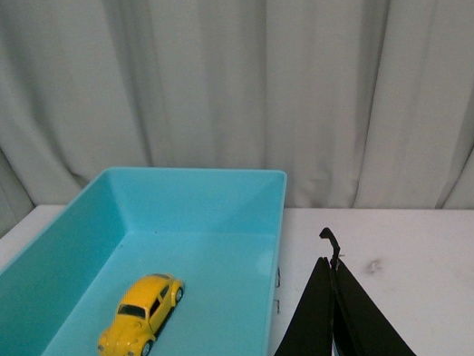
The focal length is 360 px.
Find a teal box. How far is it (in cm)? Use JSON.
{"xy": [204, 227], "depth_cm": 51.3}
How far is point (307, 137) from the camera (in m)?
0.488
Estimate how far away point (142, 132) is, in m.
0.487
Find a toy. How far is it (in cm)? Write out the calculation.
Position in the image: (125, 341)
Opposite edges: (118, 305), (158, 329)
Size in the image = √((158 - 118)² + (329 - 305)²) = 47 px
Real size ≈ 4.5 cm
Depth = focal length · real size / size in the image = 360 · 4.5 / 47 = 34.5 cm
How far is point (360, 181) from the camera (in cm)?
53.5
